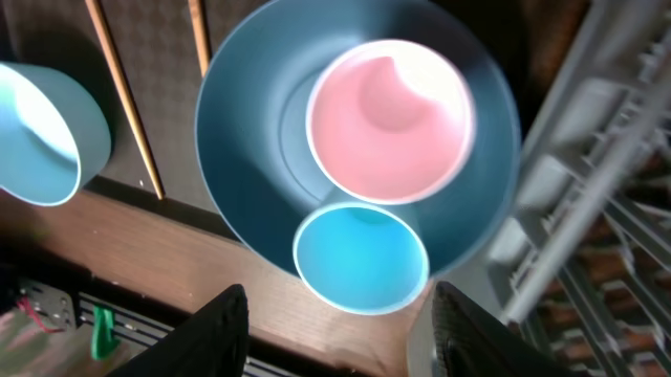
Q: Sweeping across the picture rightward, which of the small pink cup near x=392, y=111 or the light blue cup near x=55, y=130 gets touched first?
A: the light blue cup
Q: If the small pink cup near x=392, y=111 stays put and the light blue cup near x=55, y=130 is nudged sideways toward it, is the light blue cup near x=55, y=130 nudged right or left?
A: right
